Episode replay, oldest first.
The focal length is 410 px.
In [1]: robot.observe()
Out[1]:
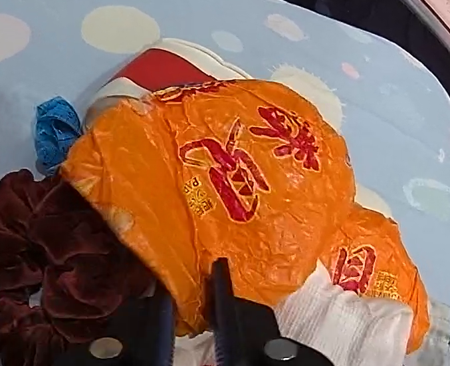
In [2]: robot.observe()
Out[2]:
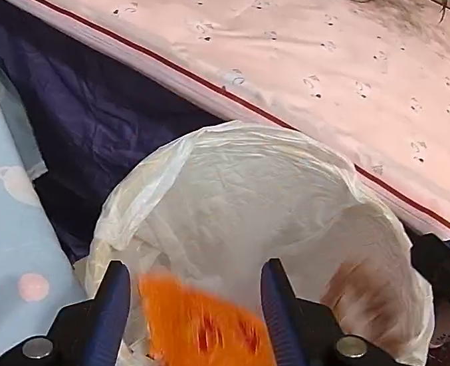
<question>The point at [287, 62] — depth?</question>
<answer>approximately 41 centimeters</answer>
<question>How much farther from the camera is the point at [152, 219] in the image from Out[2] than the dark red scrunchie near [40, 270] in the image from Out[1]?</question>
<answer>20 centimeters</answer>
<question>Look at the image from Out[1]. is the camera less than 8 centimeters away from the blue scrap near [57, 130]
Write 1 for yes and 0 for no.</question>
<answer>0</answer>
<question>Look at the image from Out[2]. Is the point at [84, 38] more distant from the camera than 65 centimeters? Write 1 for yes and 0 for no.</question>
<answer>0</answer>
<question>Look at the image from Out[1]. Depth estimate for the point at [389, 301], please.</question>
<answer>approximately 16 centimeters</answer>
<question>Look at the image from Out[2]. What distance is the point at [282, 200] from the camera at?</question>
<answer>approximately 38 centimeters</answer>
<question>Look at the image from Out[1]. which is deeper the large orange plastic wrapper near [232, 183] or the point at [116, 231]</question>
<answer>the large orange plastic wrapper near [232, 183]</answer>
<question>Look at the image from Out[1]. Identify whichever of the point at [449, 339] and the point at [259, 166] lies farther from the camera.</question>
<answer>the point at [449, 339]</answer>
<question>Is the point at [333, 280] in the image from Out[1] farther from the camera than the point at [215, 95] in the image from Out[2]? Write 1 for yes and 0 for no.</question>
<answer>0</answer>
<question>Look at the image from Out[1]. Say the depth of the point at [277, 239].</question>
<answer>approximately 15 centimeters</answer>
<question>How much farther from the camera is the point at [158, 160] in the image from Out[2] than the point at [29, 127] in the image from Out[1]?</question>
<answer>11 centimeters</answer>
